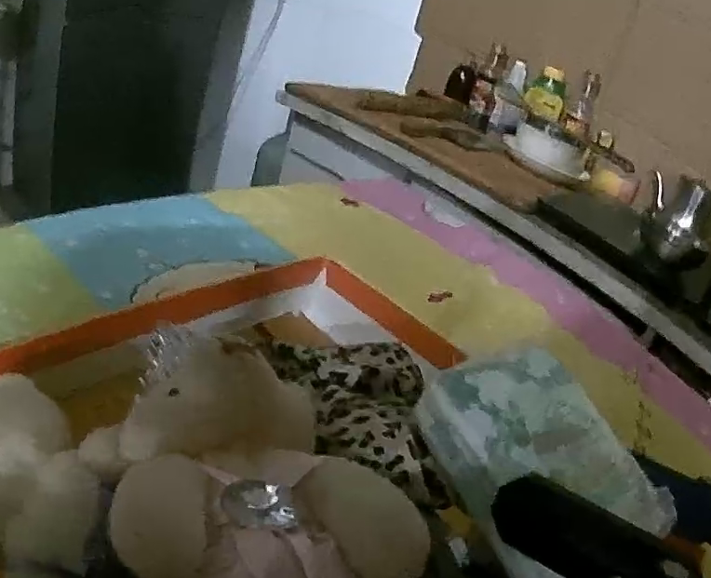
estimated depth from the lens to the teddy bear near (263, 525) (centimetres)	9
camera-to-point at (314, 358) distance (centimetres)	22
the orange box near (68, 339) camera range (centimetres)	18
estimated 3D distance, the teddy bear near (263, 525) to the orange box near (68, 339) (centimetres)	13
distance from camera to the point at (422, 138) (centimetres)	104
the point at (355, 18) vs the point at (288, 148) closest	point at (288, 148)
